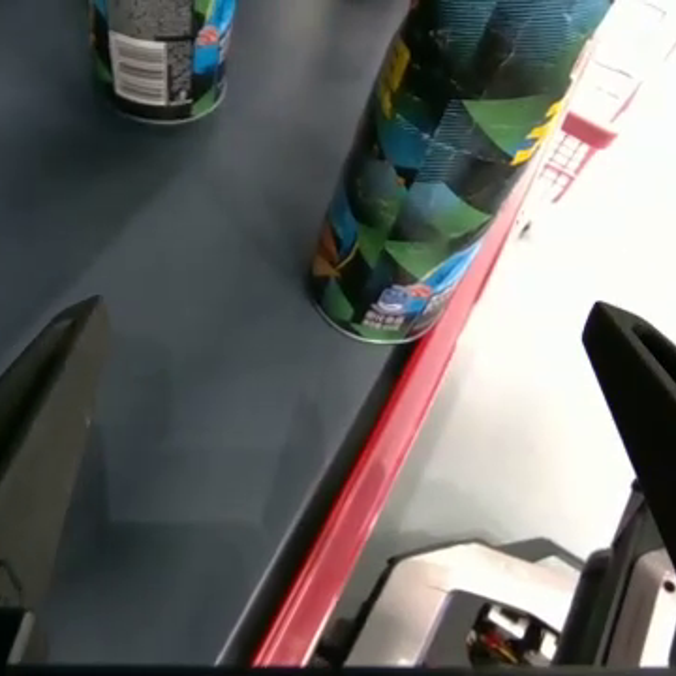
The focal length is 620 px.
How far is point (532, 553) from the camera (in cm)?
99.5
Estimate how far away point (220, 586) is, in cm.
21.9
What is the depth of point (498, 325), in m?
1.44
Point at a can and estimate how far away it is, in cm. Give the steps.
Location: (158, 38)
Edge pixels: (94, 61), (224, 61)
Size in the image = 224 - 94 = 130 px
Real size ≈ 6.2 cm
Distance from the camera = focal length · real size / size in the image = 620 · 6.2 / 130 = 29.6 cm
